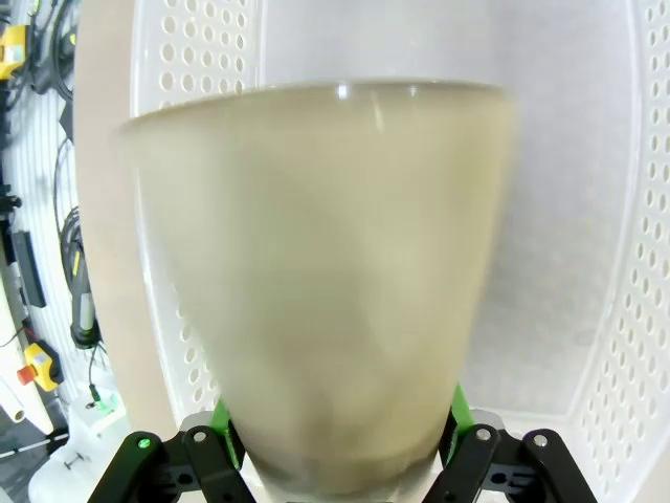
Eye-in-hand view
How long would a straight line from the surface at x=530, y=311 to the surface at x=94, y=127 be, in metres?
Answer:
Approx. 0.301 m
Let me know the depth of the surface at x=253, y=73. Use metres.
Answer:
Approx. 0.177 m
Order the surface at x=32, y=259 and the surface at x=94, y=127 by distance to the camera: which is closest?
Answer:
The surface at x=94, y=127
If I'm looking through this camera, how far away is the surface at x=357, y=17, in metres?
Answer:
Approx. 0.152 m
